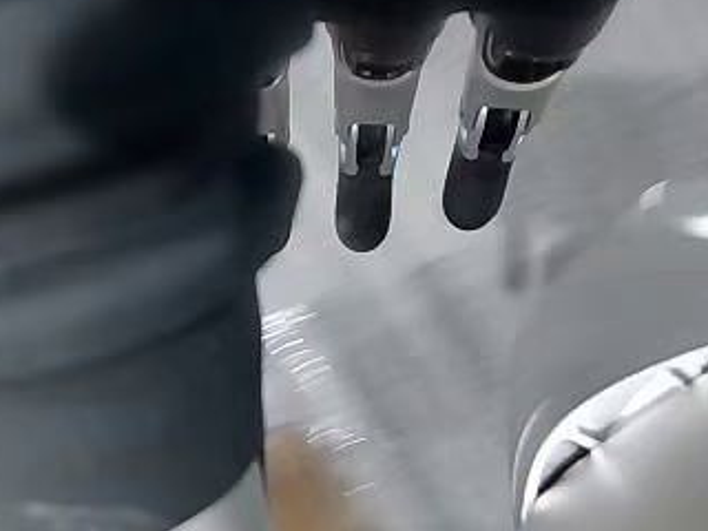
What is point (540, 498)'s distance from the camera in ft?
0.486

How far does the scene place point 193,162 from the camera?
6.8 cm

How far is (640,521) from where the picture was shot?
0.431 ft

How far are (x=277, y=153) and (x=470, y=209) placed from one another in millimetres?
113

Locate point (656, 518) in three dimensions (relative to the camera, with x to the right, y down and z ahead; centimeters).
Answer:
(5.9, 5.0, 13.0)

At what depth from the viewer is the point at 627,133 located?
2.068ft

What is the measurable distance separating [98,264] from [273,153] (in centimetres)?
2.3

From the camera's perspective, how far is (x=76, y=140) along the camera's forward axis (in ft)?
0.199

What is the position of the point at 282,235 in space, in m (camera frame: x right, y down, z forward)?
(-0.009, -0.004, 0.087)

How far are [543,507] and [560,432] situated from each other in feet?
0.076

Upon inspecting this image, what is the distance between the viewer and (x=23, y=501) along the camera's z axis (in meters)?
0.084

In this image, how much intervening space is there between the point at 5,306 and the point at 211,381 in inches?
1.09

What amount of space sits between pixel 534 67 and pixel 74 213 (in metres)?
0.070

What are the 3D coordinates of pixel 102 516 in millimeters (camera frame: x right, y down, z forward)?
(-35, 35, 89)

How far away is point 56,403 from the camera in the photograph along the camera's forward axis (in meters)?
0.076

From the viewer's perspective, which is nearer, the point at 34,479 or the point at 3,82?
the point at 3,82

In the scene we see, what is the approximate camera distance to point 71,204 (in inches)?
2.61

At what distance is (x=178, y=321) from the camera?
0.078 metres

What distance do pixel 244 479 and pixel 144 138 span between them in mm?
54
